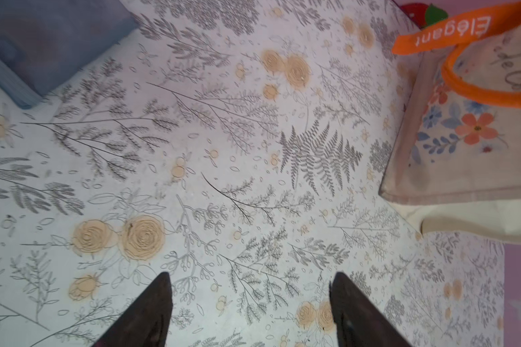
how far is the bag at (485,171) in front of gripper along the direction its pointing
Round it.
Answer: 17 cm from the fingertips.
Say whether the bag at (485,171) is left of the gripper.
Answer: no
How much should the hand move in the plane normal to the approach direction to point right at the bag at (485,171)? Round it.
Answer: Go 28 cm right and 5 cm down.
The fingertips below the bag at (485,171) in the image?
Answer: Yes.
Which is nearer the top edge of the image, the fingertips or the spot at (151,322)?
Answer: The fingertips are closer to the top edge than the spot at (151,322).
